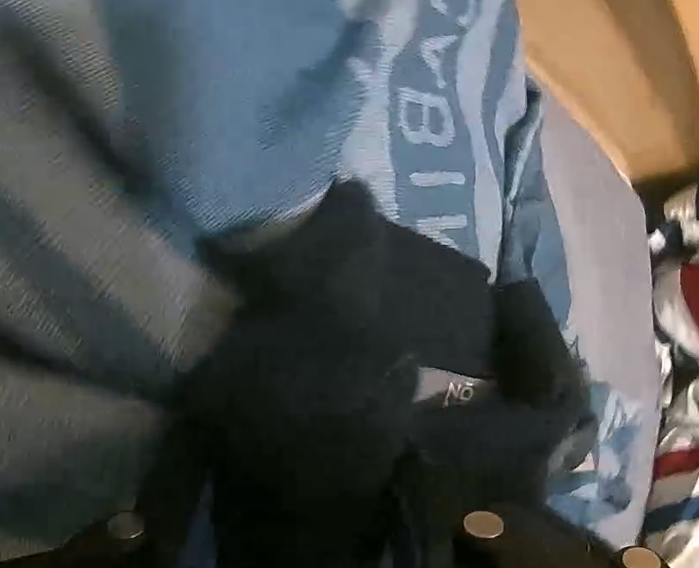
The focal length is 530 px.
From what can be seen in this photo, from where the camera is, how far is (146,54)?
0.316 feet

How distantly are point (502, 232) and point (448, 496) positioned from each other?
0.174 m

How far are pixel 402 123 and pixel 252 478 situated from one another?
12.8 centimetres

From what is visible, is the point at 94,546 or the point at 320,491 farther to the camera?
the point at 320,491

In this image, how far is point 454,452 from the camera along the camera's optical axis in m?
0.147

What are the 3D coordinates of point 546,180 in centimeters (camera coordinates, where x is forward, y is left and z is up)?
(27.3, -10.8, 5.6)

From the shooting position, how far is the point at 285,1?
127 millimetres

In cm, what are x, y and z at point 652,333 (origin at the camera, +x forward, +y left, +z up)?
(53.9, -34.9, -5.6)

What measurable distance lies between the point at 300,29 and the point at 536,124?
16.9cm

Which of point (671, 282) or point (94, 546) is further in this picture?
point (671, 282)

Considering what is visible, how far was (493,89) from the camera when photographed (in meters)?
0.223

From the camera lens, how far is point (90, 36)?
0.086m

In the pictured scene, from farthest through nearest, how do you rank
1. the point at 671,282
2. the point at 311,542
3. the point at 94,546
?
the point at 671,282 > the point at 311,542 > the point at 94,546

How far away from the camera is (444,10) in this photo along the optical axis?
184mm

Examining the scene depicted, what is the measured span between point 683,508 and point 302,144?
0.669m

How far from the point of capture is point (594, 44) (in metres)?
0.299

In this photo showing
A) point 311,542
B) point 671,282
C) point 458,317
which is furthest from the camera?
point 671,282

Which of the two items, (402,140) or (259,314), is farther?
(402,140)

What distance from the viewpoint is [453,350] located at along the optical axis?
15.7 cm

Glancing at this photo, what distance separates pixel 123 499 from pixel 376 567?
0.060 m

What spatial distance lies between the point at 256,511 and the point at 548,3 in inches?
11.67

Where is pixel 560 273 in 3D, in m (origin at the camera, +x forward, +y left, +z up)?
(0.283, -0.119, 0.006)

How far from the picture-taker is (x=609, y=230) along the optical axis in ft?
1.324
